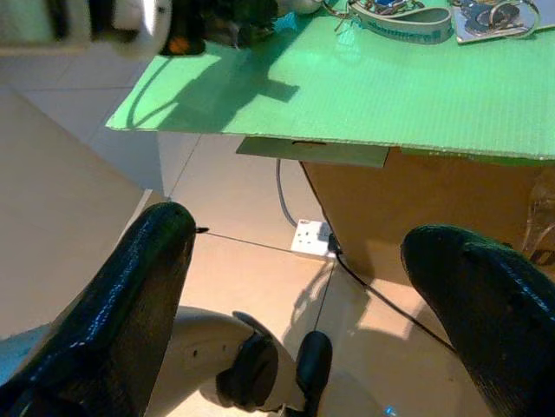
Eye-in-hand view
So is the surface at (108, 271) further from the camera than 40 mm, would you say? yes
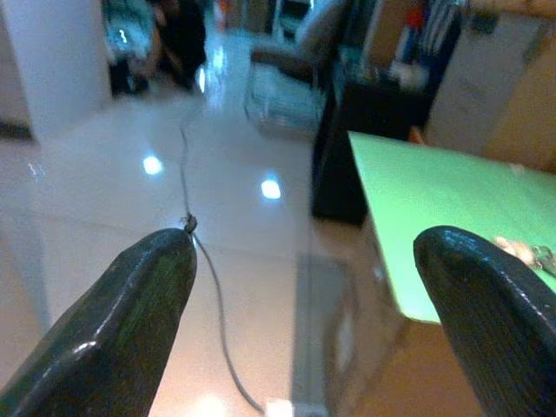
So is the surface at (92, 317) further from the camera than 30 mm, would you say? yes
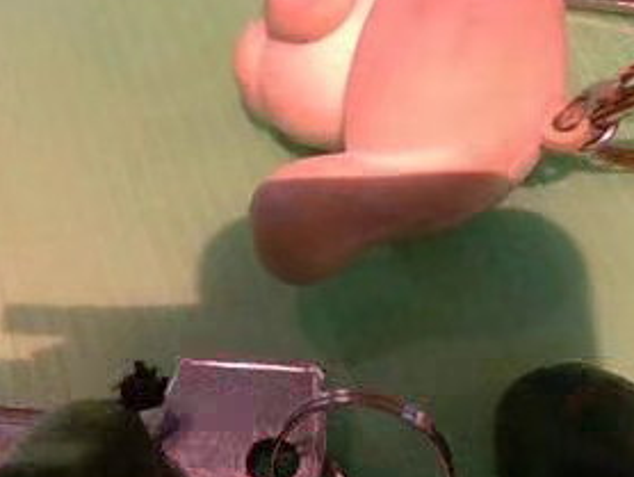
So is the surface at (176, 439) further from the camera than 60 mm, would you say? yes
